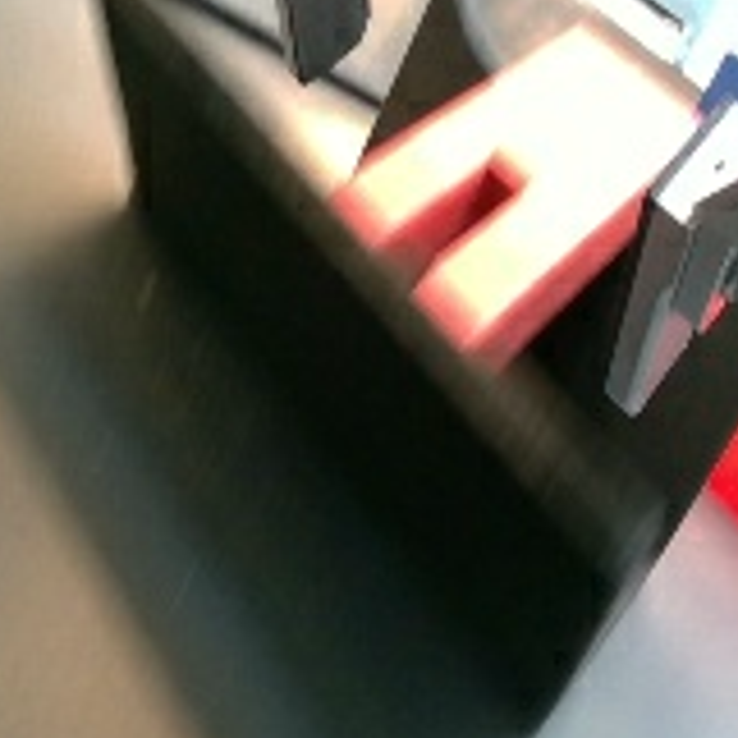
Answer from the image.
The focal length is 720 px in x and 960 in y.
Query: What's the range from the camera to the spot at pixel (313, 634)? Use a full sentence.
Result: The spot at pixel (313, 634) lies at roughly 10.1 cm from the camera.
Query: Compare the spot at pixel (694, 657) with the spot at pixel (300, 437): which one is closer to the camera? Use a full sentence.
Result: Comparing how far the spot at pixel (694, 657) and the spot at pixel (300, 437) are from the camera, the nearer is the spot at pixel (300, 437).
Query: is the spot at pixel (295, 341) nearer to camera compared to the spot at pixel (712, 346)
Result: yes
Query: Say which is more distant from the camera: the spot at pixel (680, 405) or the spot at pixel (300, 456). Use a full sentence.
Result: When the spot at pixel (680, 405) and the spot at pixel (300, 456) are compared by camera distance, the farther is the spot at pixel (680, 405).
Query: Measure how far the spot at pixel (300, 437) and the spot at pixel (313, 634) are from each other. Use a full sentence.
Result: The vector from the spot at pixel (300, 437) to the spot at pixel (313, 634) has a length of 3.9 cm.
